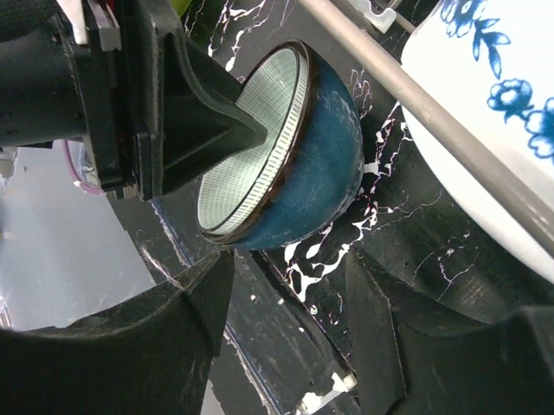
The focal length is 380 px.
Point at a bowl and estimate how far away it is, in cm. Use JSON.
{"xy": [281, 188], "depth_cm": 17.0}
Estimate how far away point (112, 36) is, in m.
0.125
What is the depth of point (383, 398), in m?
0.078
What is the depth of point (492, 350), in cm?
4.1
